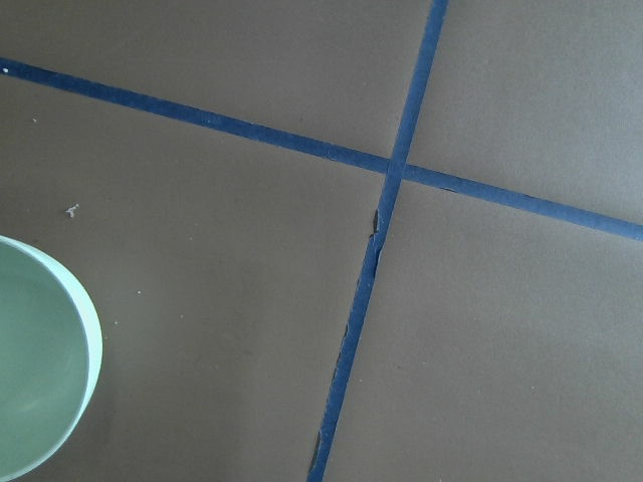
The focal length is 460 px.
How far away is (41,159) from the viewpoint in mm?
289

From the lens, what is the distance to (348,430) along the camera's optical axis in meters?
0.303

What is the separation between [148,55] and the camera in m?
0.288

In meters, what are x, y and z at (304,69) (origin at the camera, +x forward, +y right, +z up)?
(0.291, -0.011, 0.106)

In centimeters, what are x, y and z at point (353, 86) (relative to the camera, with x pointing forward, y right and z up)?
(29.3, 1.9, 9.6)

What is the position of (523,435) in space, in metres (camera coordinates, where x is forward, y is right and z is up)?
(0.307, 0.133, -0.130)

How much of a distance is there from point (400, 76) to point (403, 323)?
158 millimetres

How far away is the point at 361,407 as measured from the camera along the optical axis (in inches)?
11.91

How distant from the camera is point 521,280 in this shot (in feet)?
0.991

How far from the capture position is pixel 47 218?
0.291 meters

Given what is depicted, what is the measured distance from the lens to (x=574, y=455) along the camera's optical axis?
0.309 m

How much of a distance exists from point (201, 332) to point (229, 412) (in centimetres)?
5.5

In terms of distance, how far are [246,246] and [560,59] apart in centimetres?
23.3

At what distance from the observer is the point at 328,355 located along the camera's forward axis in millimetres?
300

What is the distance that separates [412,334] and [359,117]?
0.143 metres

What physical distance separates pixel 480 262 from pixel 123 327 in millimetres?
233

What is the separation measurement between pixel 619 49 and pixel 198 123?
0.273 meters

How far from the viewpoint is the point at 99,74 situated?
0.288 meters
